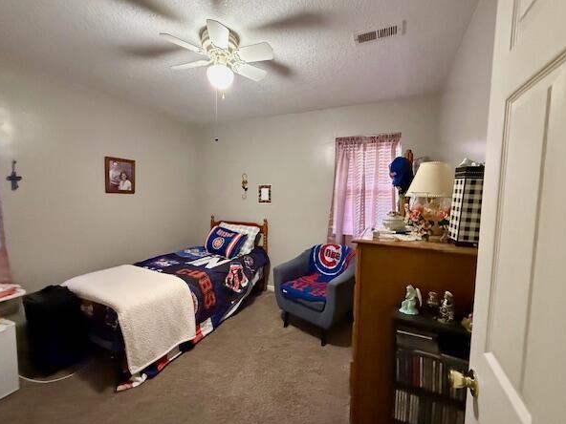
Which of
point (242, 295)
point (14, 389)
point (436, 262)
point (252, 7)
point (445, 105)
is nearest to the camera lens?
point (436, 262)

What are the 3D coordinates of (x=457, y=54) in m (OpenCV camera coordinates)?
(1.30, -1.17, 1.85)

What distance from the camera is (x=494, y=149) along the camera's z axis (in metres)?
0.64

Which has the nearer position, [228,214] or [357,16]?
[357,16]

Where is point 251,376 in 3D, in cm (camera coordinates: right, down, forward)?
(-24, 127, 193)

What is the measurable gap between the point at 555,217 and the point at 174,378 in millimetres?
2327

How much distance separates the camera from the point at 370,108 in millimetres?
2907

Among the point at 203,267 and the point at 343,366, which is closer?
the point at 343,366

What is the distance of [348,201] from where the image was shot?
3.03 meters

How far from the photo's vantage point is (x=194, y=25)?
1.62 metres

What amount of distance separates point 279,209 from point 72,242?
7.55ft

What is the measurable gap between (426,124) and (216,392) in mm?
3132

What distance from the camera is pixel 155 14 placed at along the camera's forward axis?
1533 millimetres

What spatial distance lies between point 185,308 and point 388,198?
237cm

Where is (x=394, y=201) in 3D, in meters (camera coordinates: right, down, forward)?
(1.24, -0.11, 2.78)

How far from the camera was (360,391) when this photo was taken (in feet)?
4.23

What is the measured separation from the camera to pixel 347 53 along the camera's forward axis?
1886 millimetres

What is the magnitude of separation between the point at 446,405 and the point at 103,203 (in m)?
3.33

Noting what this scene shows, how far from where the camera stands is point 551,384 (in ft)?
1.21

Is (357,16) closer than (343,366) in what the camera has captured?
Yes

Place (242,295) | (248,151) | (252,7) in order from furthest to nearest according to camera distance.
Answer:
(248,151), (242,295), (252,7)

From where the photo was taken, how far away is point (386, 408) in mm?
1254

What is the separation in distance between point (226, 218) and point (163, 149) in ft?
4.24
